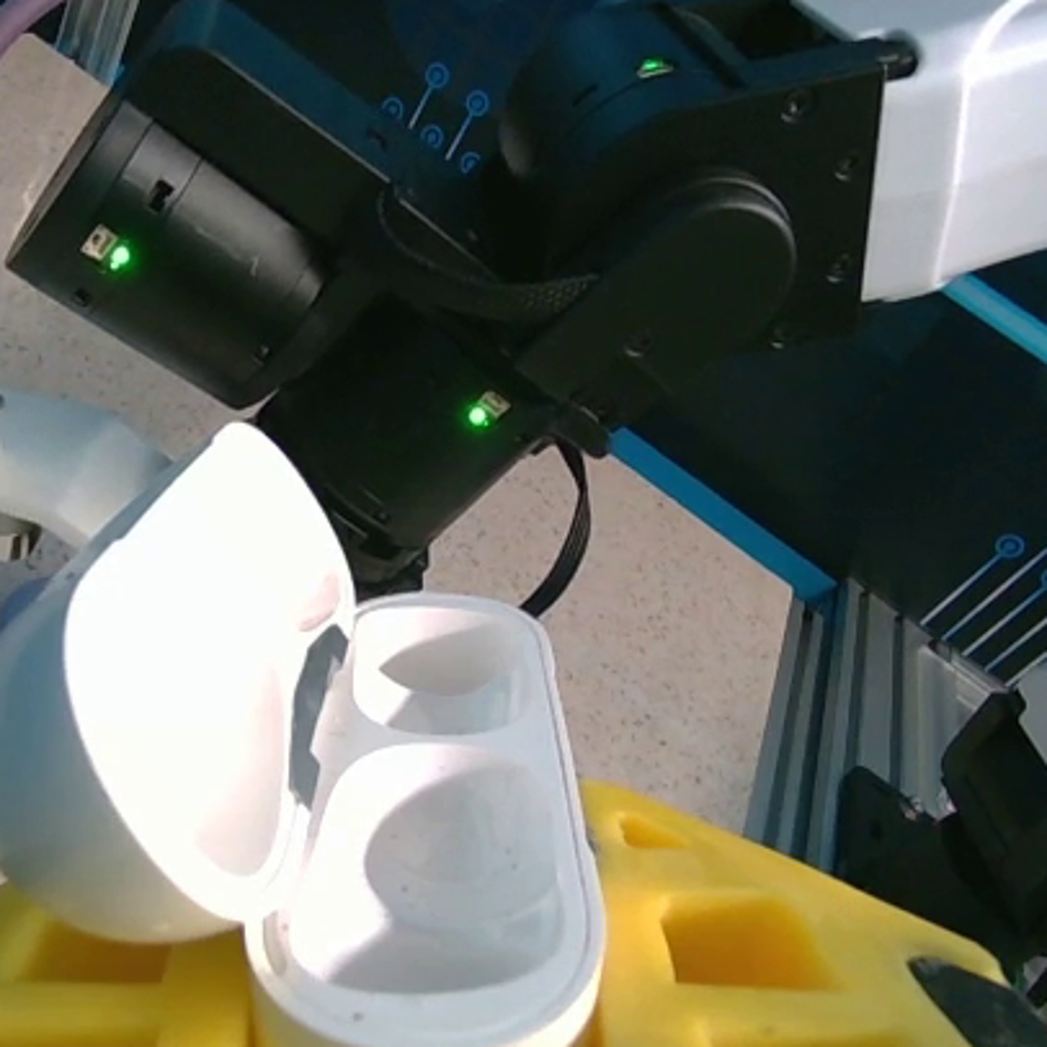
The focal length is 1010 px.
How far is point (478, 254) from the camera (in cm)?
20.5
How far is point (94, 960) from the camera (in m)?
0.065
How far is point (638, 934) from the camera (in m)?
0.064
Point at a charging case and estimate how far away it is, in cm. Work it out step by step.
Pixel: (212, 746)
Edge pixels: (60, 575), (588, 1013)
Span in pixels = √((588 - 60)² + (1013 - 575)²) = 686 px
True span ≈ 4.0 cm
Depth = focal length · true span / span in pixels = 1010 · 4.0 / 686 = 5.9 cm
